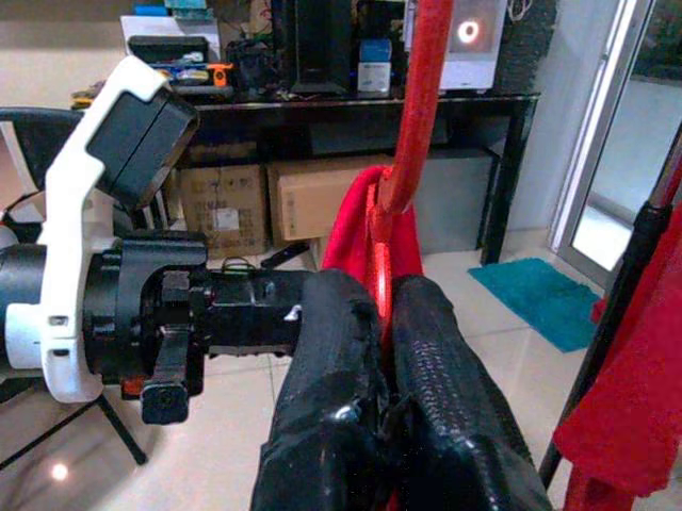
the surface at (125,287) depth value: 154mm
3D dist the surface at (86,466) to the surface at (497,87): 1375mm
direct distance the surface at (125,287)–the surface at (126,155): 47mm
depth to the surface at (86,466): 936mm
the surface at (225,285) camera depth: 169mm
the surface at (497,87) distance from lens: 1206mm
